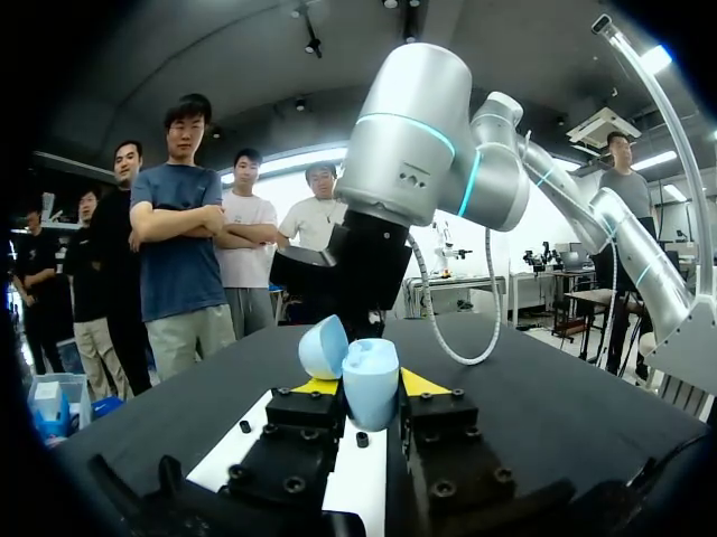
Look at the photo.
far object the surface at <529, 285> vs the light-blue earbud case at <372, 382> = the surface at <529, 285>
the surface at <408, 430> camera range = 2.9 inches
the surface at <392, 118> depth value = 6.0 inches
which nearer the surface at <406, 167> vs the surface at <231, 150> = the surface at <406, 167>
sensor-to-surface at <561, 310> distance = 99.3 inches
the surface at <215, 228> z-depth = 26.1 inches
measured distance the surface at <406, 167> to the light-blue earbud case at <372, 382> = 5.9 inches
